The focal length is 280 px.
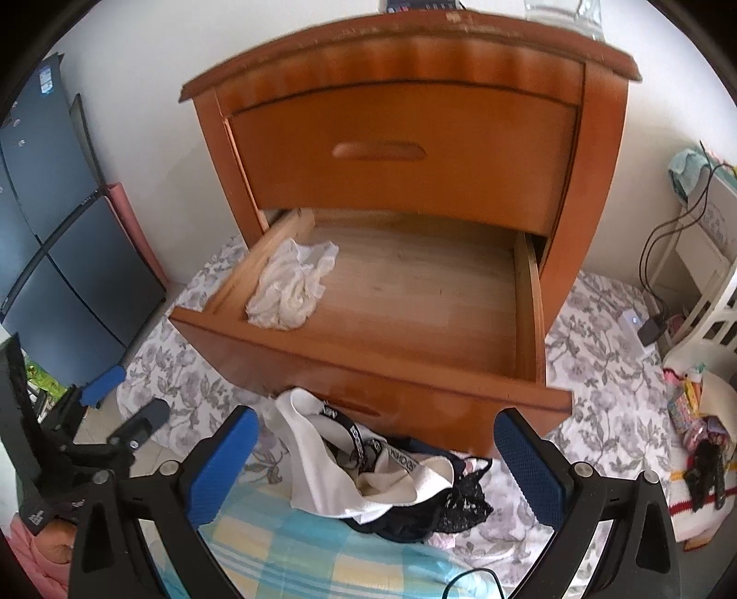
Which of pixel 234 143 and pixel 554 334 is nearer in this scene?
pixel 234 143

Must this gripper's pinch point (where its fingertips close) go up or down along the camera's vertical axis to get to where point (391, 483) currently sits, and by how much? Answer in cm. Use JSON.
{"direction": "down", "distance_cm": 10.2}

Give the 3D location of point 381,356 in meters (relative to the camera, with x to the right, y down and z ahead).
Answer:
(0.005, 0.022, 0.192)

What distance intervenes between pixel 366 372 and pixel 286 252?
27.9 cm

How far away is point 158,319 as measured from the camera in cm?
132.2

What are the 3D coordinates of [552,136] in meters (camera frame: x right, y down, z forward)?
(0.162, -0.170, 0.175)

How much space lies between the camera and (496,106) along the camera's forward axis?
0.176 metres

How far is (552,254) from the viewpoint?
0.862ft

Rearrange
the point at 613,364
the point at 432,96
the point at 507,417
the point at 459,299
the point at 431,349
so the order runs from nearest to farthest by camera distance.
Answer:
the point at 507,417 → the point at 432,96 → the point at 431,349 → the point at 459,299 → the point at 613,364

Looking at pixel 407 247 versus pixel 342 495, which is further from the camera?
pixel 407 247

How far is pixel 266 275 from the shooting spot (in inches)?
14.57

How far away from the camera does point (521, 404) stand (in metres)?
0.160

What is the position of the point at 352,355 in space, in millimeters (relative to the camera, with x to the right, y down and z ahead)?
(-15, 22, 197)

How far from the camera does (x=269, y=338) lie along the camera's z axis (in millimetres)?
214

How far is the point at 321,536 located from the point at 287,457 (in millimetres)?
205

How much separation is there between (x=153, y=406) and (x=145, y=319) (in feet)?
5.415

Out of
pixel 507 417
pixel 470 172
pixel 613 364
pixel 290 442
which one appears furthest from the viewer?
pixel 613 364

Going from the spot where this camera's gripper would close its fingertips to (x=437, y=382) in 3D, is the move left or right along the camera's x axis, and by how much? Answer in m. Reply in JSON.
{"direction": "right", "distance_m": 0.040}

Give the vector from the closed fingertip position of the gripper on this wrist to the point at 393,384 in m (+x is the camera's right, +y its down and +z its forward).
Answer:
(0.013, 0.005, 0.060)

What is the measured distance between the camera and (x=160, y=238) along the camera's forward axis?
118.8cm

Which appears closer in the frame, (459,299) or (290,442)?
(290,442)

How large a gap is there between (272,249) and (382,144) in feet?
0.738

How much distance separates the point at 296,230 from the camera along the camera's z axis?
1.438 feet

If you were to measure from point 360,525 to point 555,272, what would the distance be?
359 mm

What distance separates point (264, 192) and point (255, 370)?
239 millimetres

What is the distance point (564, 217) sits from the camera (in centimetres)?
22.5

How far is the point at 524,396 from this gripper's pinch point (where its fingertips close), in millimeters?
102
